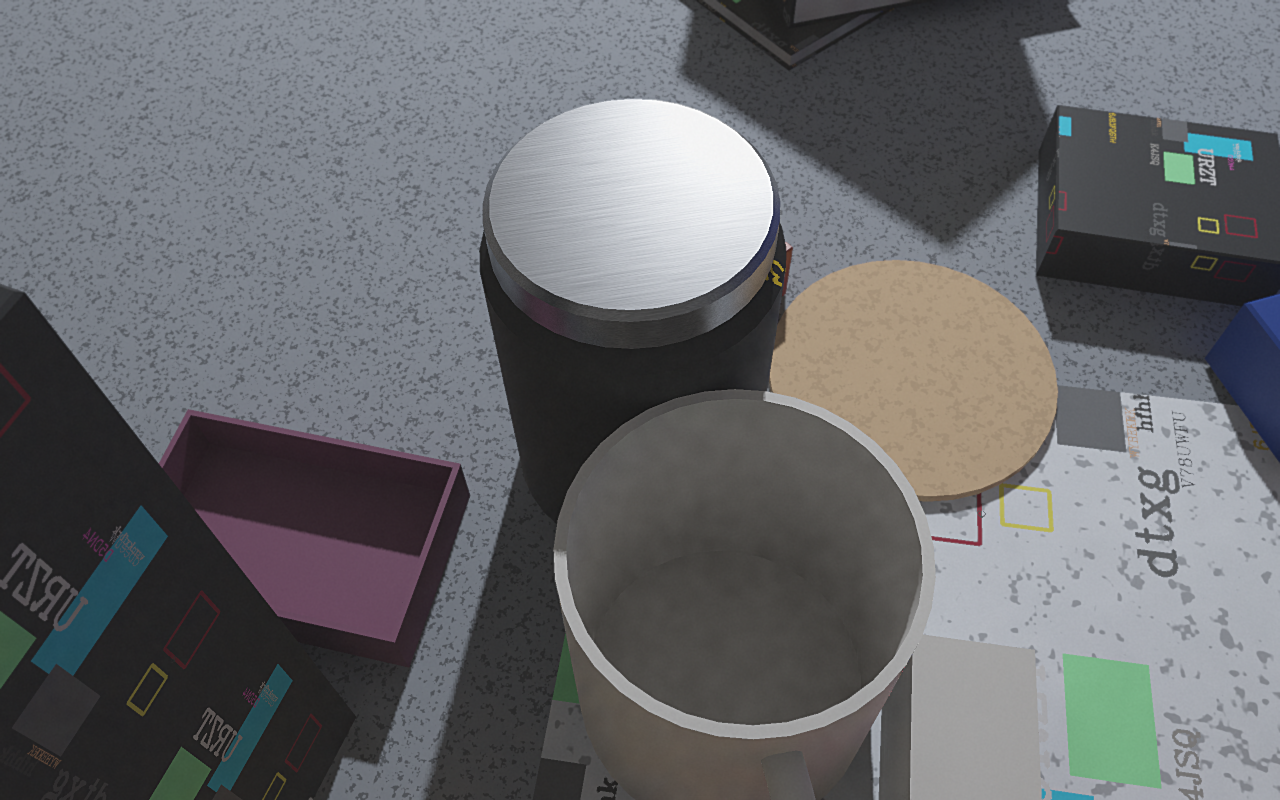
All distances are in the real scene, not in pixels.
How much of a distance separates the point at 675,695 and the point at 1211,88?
1.207 ft

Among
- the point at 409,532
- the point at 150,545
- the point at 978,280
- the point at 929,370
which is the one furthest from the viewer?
the point at 978,280

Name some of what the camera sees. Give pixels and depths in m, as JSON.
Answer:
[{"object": "coaster", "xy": [922, 371], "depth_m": 0.399}, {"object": "tray", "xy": [325, 527], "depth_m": 0.371}]

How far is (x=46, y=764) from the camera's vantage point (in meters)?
0.199

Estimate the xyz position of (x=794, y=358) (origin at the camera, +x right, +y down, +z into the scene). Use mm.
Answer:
(57, -15, 403)

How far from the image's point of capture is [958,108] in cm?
48.1

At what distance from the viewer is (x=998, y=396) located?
393mm

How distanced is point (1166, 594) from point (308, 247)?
0.343 metres

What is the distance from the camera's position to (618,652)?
1.125ft

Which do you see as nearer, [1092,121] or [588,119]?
[588,119]

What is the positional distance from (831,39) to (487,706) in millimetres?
339

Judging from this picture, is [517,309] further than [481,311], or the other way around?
[481,311]

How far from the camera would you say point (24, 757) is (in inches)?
7.59

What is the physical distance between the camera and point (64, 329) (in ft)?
1.385

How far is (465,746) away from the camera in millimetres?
333

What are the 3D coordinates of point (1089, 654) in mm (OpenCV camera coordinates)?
(142, 80, 344)

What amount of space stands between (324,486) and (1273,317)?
0.331 metres

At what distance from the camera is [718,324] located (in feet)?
0.891
